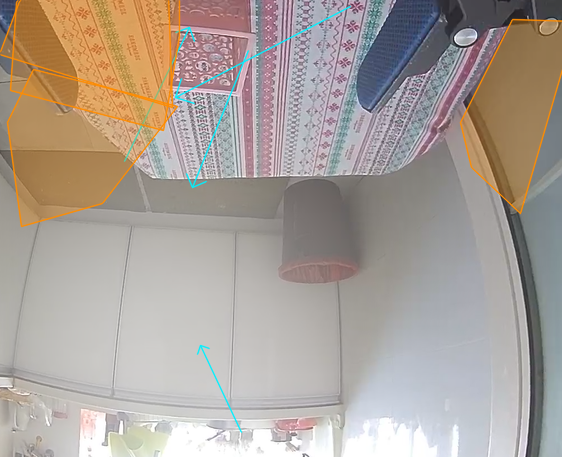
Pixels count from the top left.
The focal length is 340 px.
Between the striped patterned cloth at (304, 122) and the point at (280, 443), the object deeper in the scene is the point at (280, 443).
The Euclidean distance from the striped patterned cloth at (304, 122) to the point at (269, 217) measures 875 millimeters.
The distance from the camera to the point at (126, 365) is 1013 millimeters.
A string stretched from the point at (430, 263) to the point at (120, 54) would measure 736 millimeters.
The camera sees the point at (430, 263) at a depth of 749 millimeters.
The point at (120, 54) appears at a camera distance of 351 millimeters.
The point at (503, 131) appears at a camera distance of 417 millimeters.
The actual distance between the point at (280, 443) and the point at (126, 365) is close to 962 millimeters.
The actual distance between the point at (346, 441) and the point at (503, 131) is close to 1055 millimeters.
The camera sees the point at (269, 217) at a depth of 1363 millimeters.
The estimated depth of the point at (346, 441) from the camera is 1019 millimeters.
